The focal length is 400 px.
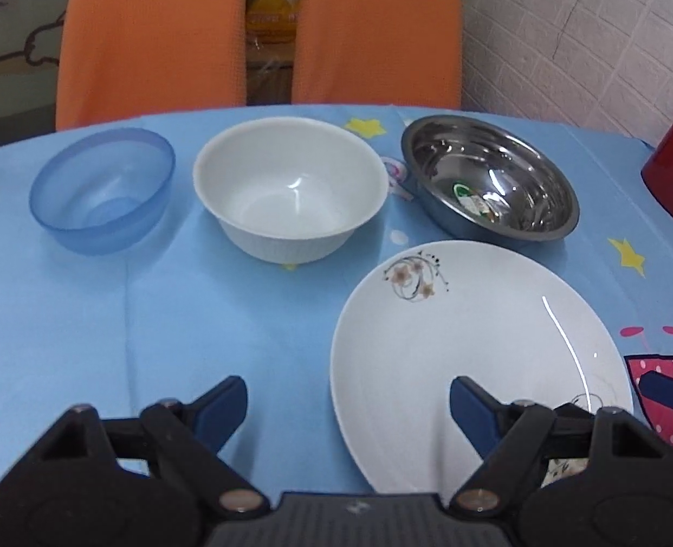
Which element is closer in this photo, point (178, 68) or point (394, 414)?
point (394, 414)

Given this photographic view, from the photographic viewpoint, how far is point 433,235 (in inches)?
10.96

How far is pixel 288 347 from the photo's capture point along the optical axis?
0.21 meters

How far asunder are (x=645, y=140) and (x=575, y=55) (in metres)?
0.23

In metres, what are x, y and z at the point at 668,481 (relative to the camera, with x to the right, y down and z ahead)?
(0.061, 0.039, 0.048)

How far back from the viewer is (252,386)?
19.4cm

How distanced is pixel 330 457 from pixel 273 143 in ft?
0.65

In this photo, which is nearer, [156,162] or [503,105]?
[156,162]

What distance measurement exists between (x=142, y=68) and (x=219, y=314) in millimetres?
628

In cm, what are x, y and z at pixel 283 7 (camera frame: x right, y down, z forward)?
(-15.2, -70.4, 89.6)

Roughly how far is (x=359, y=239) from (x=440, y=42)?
2.329ft

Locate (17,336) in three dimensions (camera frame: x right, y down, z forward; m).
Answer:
(-0.190, 0.035, 0.182)

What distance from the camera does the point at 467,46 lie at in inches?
36.80

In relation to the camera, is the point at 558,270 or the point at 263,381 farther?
the point at 558,270

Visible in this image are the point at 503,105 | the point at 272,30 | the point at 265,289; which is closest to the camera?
the point at 265,289

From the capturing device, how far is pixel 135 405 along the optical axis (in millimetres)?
176

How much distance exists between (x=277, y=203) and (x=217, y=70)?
50.3 centimetres

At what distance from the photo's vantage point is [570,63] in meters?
0.63

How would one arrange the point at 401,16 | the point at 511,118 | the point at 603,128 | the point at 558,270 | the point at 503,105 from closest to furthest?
1. the point at 558,270
2. the point at 511,118
3. the point at 603,128
4. the point at 401,16
5. the point at 503,105

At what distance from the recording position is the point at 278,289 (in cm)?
23.2

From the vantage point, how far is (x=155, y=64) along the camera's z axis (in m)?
0.61

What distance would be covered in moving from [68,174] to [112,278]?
0.09 meters

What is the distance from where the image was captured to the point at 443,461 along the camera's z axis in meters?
0.18
